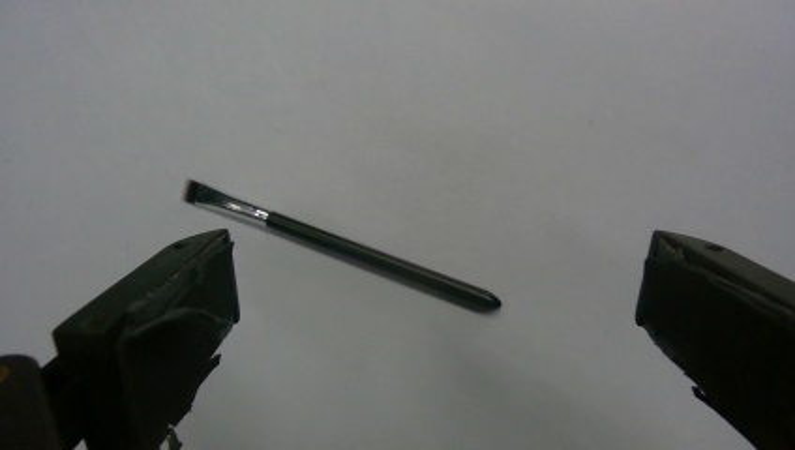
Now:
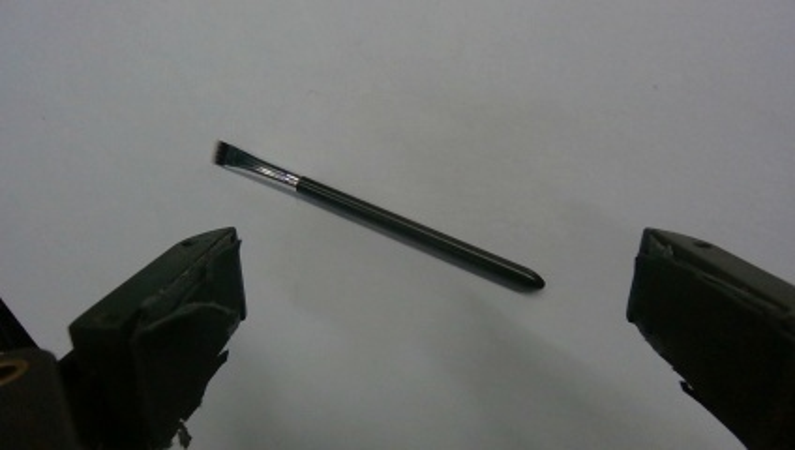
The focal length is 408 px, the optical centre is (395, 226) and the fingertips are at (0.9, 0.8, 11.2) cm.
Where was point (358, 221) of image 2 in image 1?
[327, 252]
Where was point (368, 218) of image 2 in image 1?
[337, 249]
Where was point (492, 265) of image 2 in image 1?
[452, 289]
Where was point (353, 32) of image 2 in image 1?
[317, 75]
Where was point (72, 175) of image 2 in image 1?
[37, 216]
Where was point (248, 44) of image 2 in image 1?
[216, 87]
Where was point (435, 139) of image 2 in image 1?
[397, 173]
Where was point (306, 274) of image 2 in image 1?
[277, 305]
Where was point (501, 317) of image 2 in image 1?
[463, 338]
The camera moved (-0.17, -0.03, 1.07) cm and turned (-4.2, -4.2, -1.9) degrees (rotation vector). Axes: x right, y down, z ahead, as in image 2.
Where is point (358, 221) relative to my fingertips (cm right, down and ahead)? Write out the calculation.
Same point in image 1: (327, 252)
Lens distortion: small
Corrected for the turn = (327, 252) rotated by (4.2, 4.2, 1.9) degrees = (357, 220)
Disparity in x = 357 - 358 = -1 px, too small to triangulate
Depth by eye ~ 16.7 cm
Right of the camera = (x - centre x) * depth / focal length = (358 - 395) * 16.7 / 408 = -1.5 cm
Down from the camera = (y - centre y) * depth / focal length = (221 - 226) * 16.7 / 408 = -0.2 cm
From the fingertips = (right, down, depth) - fingertips = (-1.5, -0.2, 16.7) - (0.9, 0.8, 11.2) = (-2.4, -1.0, 5.5) cm
Between the fingers? no
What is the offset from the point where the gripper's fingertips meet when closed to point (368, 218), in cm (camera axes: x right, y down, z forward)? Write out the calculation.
Same point in image 1: (337, 249)
Lens distortion: small
Corrected for the turn = (337, 249) rotated by (4.2, 4.2, 1.9) degrees = (367, 218)
Disparity in x = 367 - 368 = -1 px, too small to triangulate
Depth by eye ~ 16.7 cm
Right of the camera = (x - centre x) * depth / focal length = (368 - 395) * 16.7 / 408 = -1.1 cm
Down from the camera = (y - centre y) * depth / focal length = (218 - 226) * 16.7 / 408 = -0.3 cm
From the fingertips = (right, down, depth) - fingertips = (-1.1, -0.3, 16.7) - (0.9, 0.8, 11.2) = (-2.0, -1.1, 5.5) cm
Between the fingers? no
